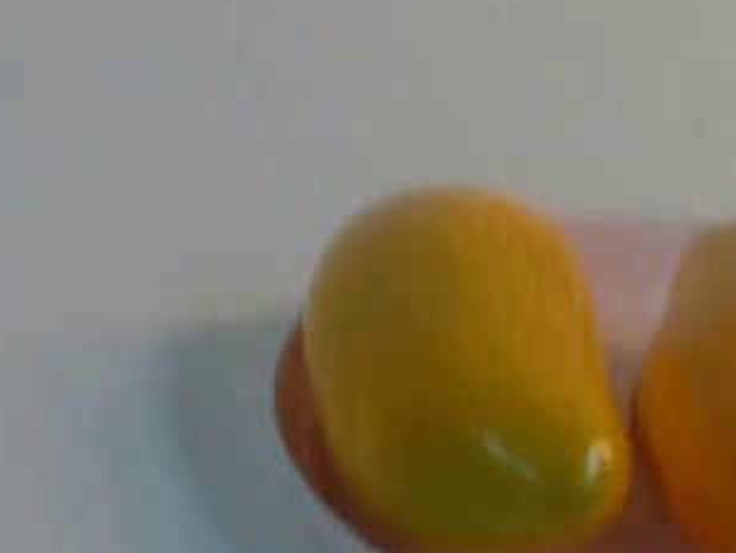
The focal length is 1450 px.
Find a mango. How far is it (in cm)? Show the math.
Pixel: (471, 431)
Edge pixels: (319, 412), (599, 340)
Span in the image = sqrt((599 - 319)^2 + (412 - 340)^2) = 289 px
True span: about 6.1 cm
Distance = focal length * true span / span in the image = 1450 * 6.1 / 289 = 30.6 cm
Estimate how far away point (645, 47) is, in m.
0.536
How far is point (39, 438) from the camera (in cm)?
36.6
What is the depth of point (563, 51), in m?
0.537
